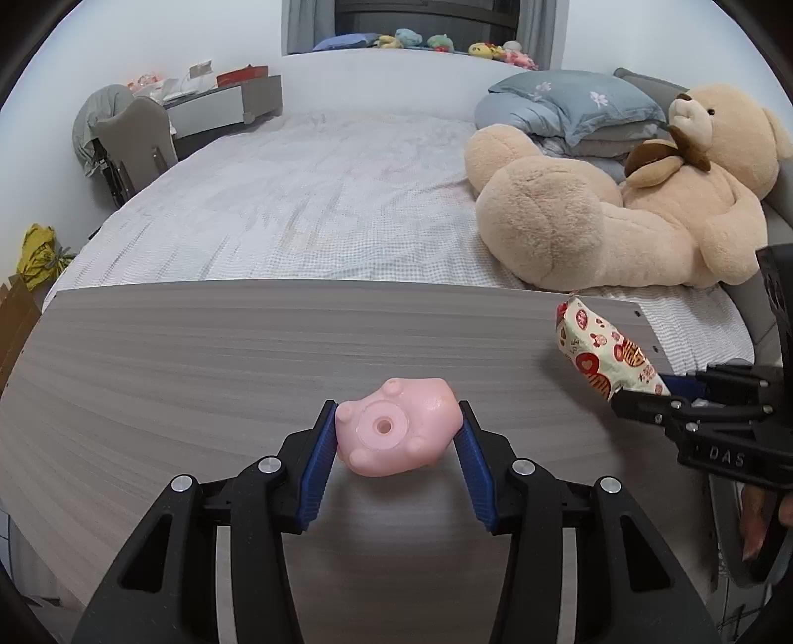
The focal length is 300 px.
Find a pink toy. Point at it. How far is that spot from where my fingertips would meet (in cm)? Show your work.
Where the fingertips would meet: at (396, 411), depth ~ 13.1 cm
Pink toy: at (403, 425), depth ~ 9.8 cm
Forward = object depth - fingertip depth = 9.8 - 13.1 = -3.3 cm
Right of the fingertips ~ 0.2 cm
Down from the fingertips ~ -0.4 cm
Total distance = sqrt(forward**2 + right**2 + down**2) = sqrt((-3.3)**2 + 0.2**2 + (-0.4)**2) = 3.3 cm
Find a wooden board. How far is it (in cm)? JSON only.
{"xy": [414, 564], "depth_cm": 11.8}
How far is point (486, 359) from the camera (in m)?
0.203
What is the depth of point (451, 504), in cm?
13.9
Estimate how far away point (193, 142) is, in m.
1.004
